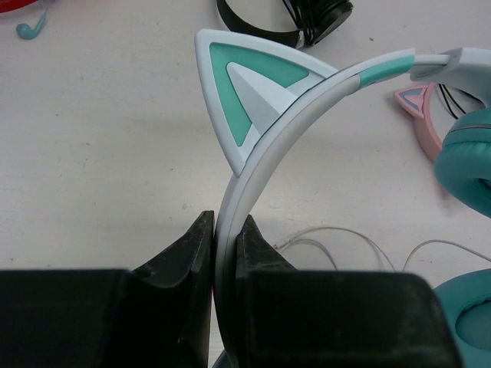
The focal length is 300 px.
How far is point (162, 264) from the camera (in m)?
0.083
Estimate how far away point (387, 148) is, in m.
0.407
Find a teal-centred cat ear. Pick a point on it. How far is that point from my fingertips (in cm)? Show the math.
Where the fingertips would meet: pixel (228, 220), depth ~ 14.9 cm
Teal-centred cat ear: pixel (247, 90), depth ~ 10.7 cm
Forward = object depth - fingertip depth = 10.7 - 14.9 = -4.2 cm
Right of the fingertips ~ 0.8 cm
Down from the fingertips ~ -5.1 cm
Distance = sqrt(forward**2 + right**2 + down**2) = sqrt((-4.2)**2 + 0.8**2 + (-5.1)**2) = 6.7 cm
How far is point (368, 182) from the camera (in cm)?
38.8
